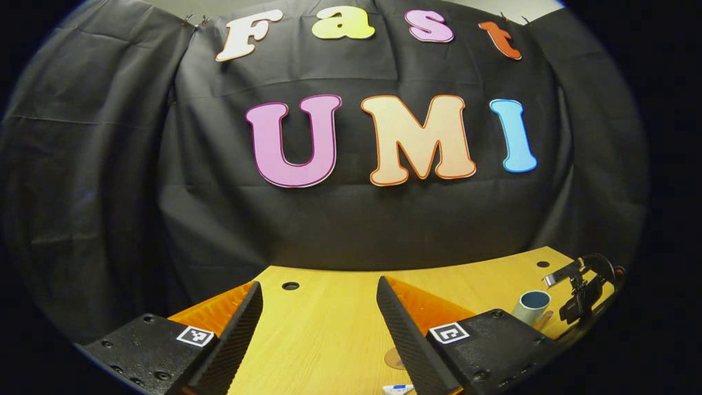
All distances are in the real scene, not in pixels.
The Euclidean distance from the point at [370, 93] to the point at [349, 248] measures 53.6 cm.
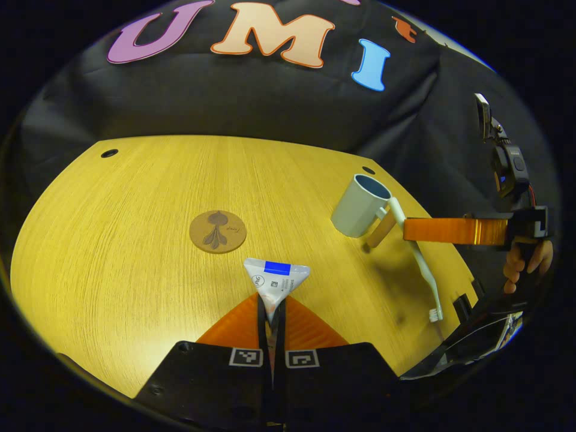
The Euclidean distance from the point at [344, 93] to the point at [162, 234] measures 69.7 cm.
